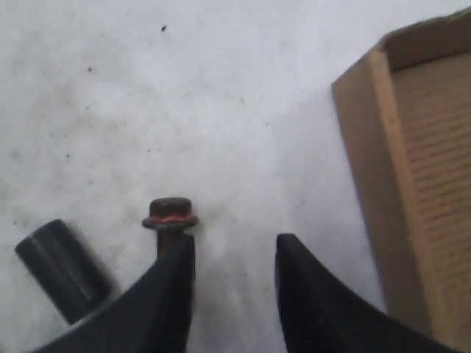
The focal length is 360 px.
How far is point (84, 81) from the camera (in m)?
0.144
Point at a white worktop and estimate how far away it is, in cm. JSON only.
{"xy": [185, 88], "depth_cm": 14.7}
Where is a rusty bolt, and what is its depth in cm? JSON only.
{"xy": [171, 214], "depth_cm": 13.0}
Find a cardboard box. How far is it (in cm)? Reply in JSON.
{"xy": [368, 168], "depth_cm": 13.1}
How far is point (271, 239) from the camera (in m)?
0.149
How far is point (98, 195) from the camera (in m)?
0.144
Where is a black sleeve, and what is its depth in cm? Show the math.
Pixel: (63, 268)
Endpoints: (35, 230), (93, 308)
Size in pixels = sqrt((93 - 35)**2 + (308 - 230)**2) = 97 px
True size ~ 3.4 cm
Distance from the camera = focal length * true size / size in pixels = 360 * 3.4 / 97 = 12.6 cm
